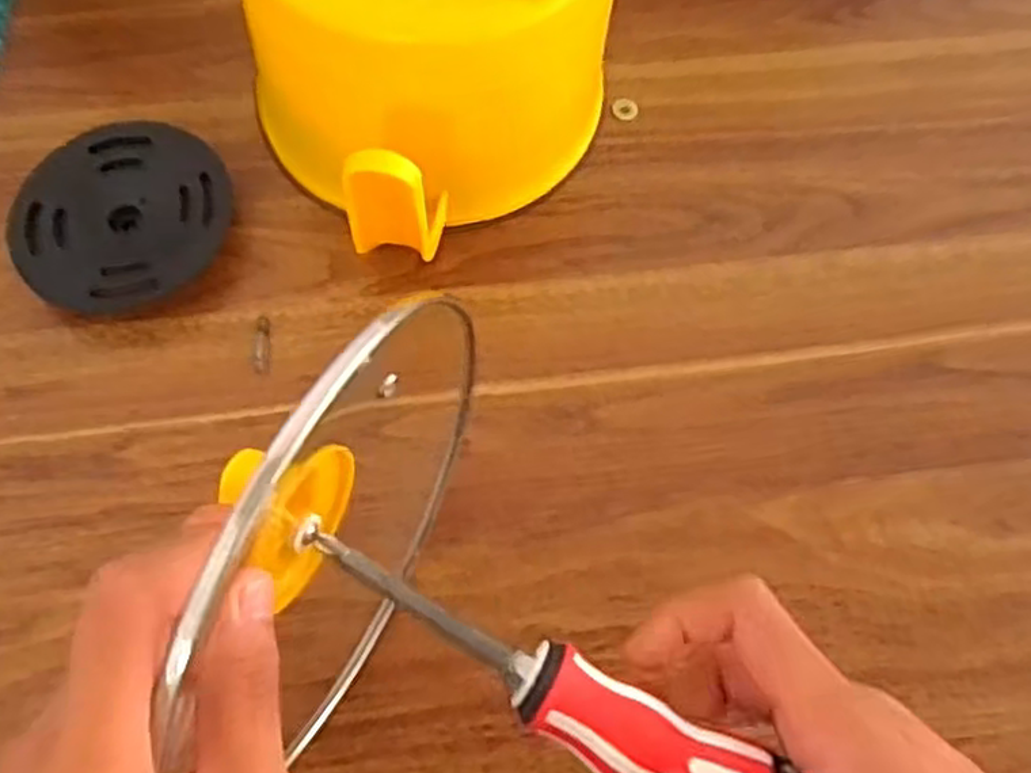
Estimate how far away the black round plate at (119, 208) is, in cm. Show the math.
Endpoints: (7, 216), (233, 216)
Physical span ≈ 10.2 cm
Span in pixels = 233 - 7 = 226 px
Focal length ≈ 900 px
Depth = focal length × physical span / span in pixels = 900 × 10.2 / 226 = 40.6 cm
